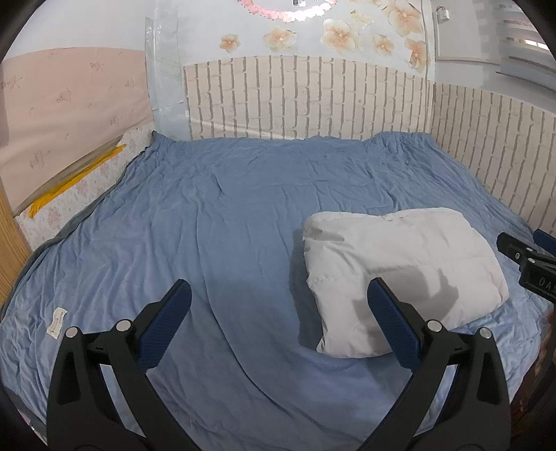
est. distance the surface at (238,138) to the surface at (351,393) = 134.4 centimetres.
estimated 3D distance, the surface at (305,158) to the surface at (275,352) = 91.7 centimetres.
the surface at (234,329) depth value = 35.5 centimetres.
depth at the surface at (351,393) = 24.5 centimetres.
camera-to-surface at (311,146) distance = 117.2 centimetres.
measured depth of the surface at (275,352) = 31.8 centimetres.
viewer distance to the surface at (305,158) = 104.4 centimetres.
